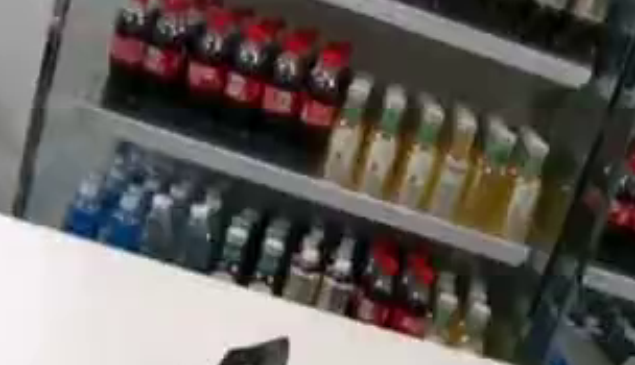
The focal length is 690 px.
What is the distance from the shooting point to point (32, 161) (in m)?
1.29

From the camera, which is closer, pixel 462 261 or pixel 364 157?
pixel 364 157

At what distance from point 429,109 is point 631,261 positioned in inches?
20.65

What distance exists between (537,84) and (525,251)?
1.585 ft

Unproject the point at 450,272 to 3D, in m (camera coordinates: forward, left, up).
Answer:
(1.506, -0.297, -0.199)

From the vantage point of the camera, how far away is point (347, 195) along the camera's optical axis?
51.53 inches

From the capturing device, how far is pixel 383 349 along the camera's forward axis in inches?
22.63

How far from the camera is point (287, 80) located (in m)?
1.32

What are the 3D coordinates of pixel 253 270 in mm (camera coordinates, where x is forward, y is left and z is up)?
(1429, 123, -178)

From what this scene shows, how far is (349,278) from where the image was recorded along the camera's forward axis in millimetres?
1396

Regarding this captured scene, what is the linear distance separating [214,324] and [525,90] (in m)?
1.26

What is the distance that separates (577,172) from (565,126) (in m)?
0.15

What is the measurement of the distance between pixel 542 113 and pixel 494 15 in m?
0.41

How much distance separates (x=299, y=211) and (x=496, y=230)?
463 millimetres

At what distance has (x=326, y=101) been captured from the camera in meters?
1.33

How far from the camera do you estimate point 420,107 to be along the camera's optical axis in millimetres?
1342

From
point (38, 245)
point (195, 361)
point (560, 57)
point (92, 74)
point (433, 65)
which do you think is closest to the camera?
point (195, 361)

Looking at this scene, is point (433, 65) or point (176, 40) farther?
point (433, 65)

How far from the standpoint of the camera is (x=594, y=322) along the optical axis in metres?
1.46

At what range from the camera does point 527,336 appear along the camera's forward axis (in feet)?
4.17

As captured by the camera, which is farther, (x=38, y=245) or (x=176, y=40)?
(x=176, y=40)

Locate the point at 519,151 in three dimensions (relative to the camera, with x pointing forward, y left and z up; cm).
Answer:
(132.8, -39.9, 6.2)

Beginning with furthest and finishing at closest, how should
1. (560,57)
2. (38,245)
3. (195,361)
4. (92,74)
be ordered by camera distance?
(92,74)
(560,57)
(38,245)
(195,361)
